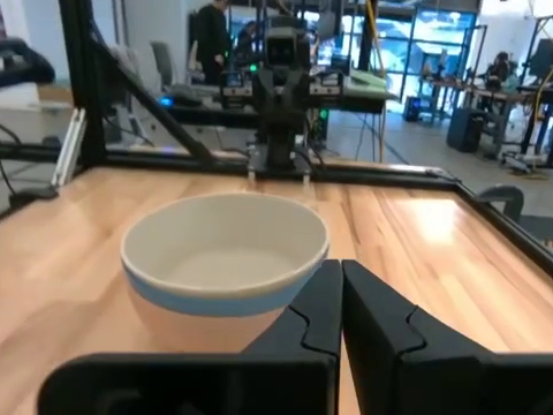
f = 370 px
Seen from the camera, the surface at (302, 23) lies at a depth of fifty-nine centimetres.
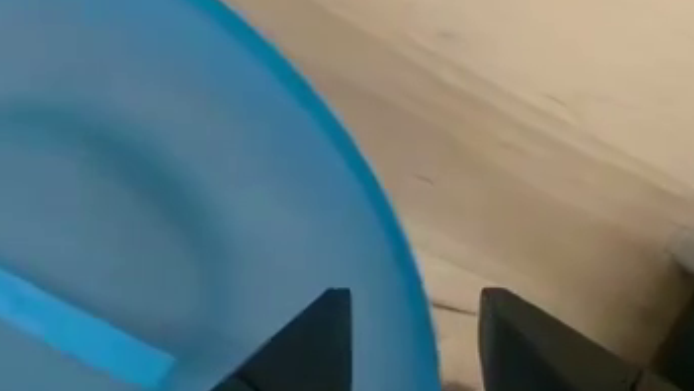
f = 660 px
Seen from the camera, the surface at (535, 288) lies at a depth of seventeen centimetres.
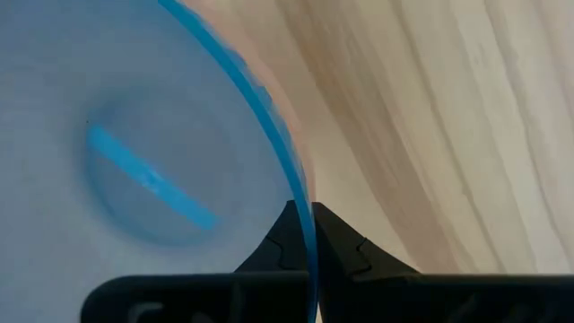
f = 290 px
Seen from the camera, the surface at (324, 298) lies at a depth of eight centimetres.
